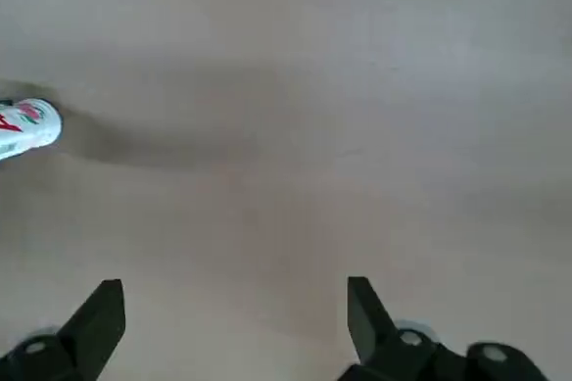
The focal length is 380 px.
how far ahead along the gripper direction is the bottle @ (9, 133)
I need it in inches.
10.6 inches
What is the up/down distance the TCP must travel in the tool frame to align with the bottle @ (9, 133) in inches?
Up: 1.5 inches
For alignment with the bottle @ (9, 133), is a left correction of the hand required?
Yes
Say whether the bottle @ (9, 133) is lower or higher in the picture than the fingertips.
Higher
